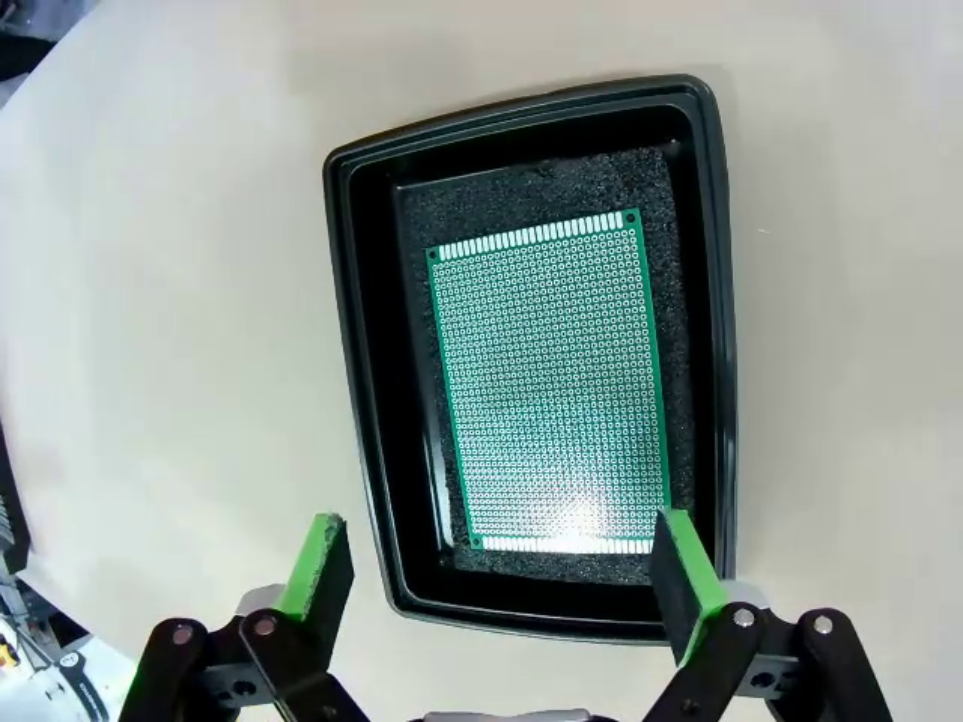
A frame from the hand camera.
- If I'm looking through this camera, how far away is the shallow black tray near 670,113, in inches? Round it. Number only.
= 6
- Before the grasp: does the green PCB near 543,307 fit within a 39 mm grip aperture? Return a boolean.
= false
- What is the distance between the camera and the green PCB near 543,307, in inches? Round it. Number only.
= 7
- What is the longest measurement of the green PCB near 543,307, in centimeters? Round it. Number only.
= 12
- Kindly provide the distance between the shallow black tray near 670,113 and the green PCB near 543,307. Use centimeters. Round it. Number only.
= 8
